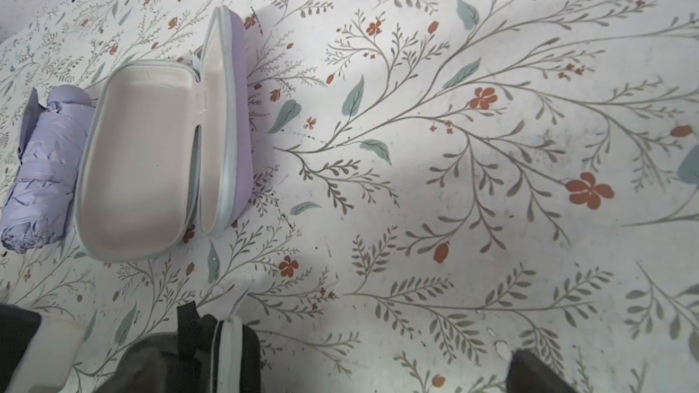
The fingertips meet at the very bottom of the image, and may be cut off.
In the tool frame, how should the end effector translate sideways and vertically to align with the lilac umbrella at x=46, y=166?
left: 29.7 cm, down: 7.1 cm

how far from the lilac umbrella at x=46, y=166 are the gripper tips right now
40.0 cm

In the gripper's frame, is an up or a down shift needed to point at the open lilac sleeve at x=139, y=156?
down

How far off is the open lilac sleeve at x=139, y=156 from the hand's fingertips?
29.1 cm

